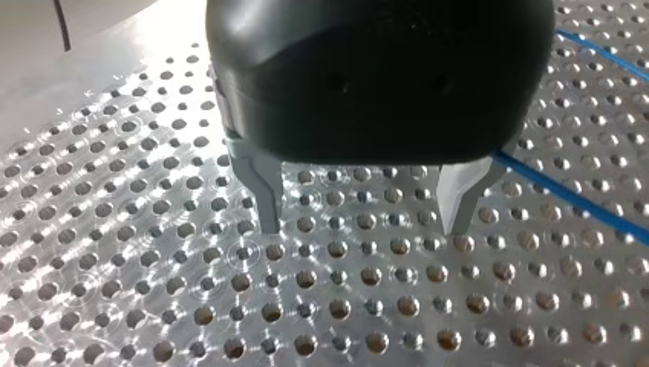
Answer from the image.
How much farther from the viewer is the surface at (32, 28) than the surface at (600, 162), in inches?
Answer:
The gap is 4.0 inches.
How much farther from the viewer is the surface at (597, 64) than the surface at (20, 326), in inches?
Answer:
The gap is 3.1 inches.
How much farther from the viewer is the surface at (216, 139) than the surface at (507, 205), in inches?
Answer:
The gap is 1.4 inches.
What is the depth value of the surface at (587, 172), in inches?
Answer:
Estimated at 9.1 inches.
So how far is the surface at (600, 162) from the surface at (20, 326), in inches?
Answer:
approx 10.9 inches
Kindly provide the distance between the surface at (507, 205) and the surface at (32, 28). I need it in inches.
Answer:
My estimate is 13.5 inches.
